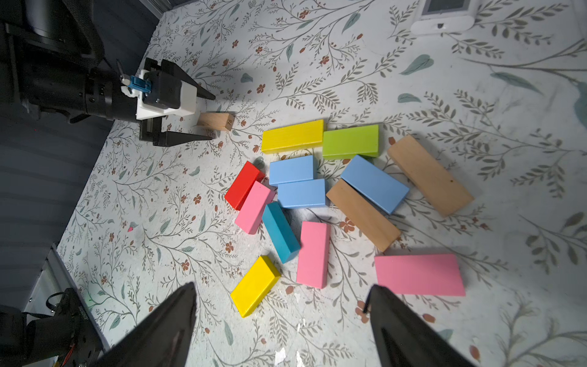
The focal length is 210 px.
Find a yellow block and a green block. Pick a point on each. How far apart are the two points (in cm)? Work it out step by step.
Yellow block: pixel (257, 282), depth ~ 23.6 cm
Green block: pixel (345, 143), depth ~ 23.2 cm
Gap across the image ~ 17.8 cm
Depth gap = 23.6 - 23.2 = 0.4 cm
Total distance = sqrt(gap across the image**2 + depth gap**2) = sqrt(17.8**2 + 0.4**2) = 17.8 cm
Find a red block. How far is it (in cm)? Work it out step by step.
Pixel: (249, 175)
Edges: (229, 204), (256, 167)
Span in the image = sqrt((256 - 229)**2 + (204 - 167)**2) = 46 px
Actual span ~ 6.1 cm
Distance = focal length * actual span / span in the image = 210 * 6.1 / 46 = 27.8 cm
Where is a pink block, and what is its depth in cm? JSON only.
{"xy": [412, 274], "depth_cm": 17.2}
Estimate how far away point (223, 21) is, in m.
0.451
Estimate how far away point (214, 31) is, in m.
0.458
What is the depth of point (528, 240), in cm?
15.6
